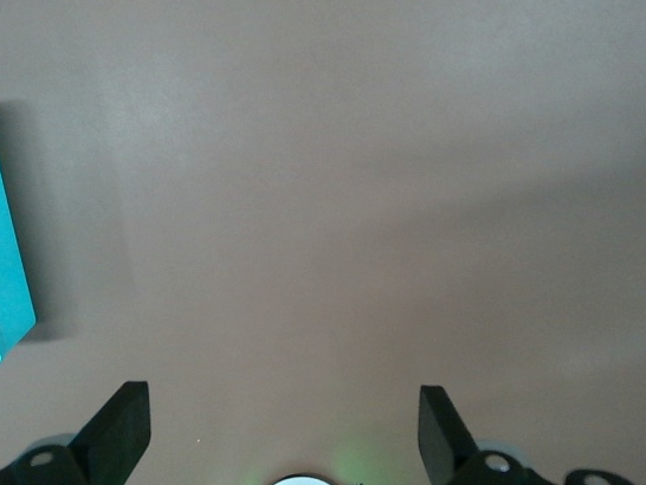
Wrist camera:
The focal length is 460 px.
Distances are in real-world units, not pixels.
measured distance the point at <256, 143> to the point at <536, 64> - 38.5 centimeters
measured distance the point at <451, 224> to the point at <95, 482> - 59.3 centimeters
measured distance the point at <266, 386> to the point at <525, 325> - 40.3 centimeters
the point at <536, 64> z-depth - 60.4 centimeters
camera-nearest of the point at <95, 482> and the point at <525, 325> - The point at <95, 482>
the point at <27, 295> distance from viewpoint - 63.5 centimeters
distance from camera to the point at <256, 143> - 60.8 centimeters
